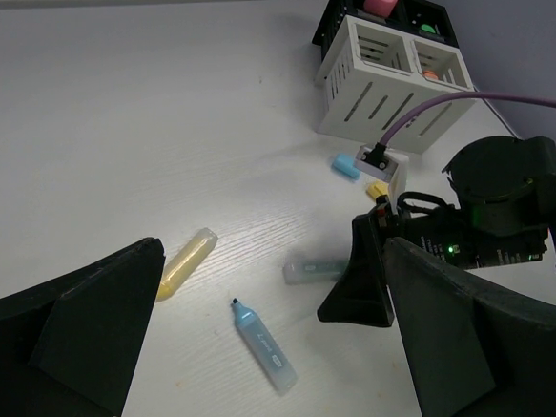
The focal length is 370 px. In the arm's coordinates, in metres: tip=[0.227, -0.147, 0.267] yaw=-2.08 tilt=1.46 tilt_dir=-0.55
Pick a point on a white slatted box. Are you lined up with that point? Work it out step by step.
White slatted box: pixel (372, 78)
Where the gripper would land, going straight down: (203, 359)
Offset right in the image: about 0.164 m
Offset up in the image: about 0.321 m
Image right, in the arm's axes = (cos(yaw), sin(yaw)) = (cos(-2.08), sin(-2.08)) = (-0.487, -0.873)
Image up, in the arm's axes = (-sin(yaw), cos(yaw)) = (0.873, -0.487)
Move = offset right * image right + offset up * image up = 0.164 * (-0.487, -0.873) + 0.321 * (0.873, -0.487) = (0.200, -0.299) m
Target = tip + move = (0.227, -0.147) + (0.200, -0.299) = (0.427, -0.446) m
Distance to move = sqrt(0.200^2 + (-0.299)^2) = 0.360 m
Lined up (within 0.02 m)? 0.360 >= 0.02, so no
